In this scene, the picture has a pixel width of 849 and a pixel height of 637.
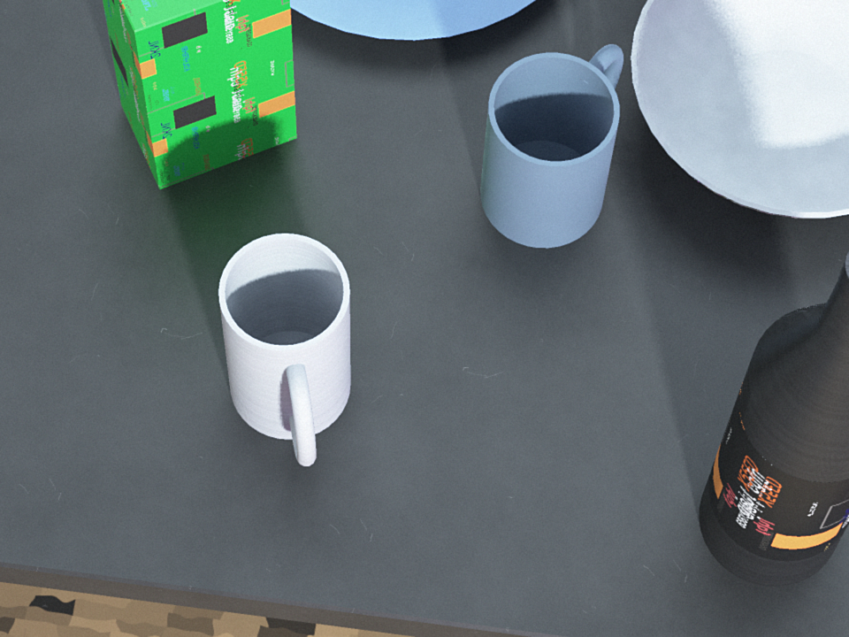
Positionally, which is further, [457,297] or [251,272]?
[457,297]

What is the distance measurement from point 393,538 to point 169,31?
292mm

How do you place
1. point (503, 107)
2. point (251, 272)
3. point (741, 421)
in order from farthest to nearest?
point (503, 107) → point (251, 272) → point (741, 421)

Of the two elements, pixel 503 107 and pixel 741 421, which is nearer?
pixel 741 421

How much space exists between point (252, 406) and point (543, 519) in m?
0.167

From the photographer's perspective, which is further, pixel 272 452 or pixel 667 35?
pixel 667 35

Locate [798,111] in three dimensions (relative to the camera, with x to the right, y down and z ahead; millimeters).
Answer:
(217, -120, 1376)

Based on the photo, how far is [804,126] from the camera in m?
1.372

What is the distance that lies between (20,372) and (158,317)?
3.21 inches

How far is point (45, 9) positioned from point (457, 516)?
1.305 feet

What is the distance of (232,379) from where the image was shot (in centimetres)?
125.7

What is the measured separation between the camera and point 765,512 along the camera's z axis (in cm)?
117.0

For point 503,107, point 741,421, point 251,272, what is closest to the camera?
point 741,421

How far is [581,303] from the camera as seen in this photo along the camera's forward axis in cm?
132.4

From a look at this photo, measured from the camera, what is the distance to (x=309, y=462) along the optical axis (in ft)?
4.005

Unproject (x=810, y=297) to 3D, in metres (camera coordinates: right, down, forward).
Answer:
(0.216, -0.012, 1.329)

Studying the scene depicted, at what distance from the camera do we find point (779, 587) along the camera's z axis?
125.5cm

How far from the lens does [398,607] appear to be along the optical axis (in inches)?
49.02

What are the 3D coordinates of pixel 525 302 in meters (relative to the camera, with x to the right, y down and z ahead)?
(0.057, -0.009, 1.323)

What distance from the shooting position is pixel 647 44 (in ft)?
4.442

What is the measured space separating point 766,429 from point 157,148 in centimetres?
39.6

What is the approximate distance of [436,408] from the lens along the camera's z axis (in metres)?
1.294

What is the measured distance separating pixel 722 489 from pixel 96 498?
333 mm
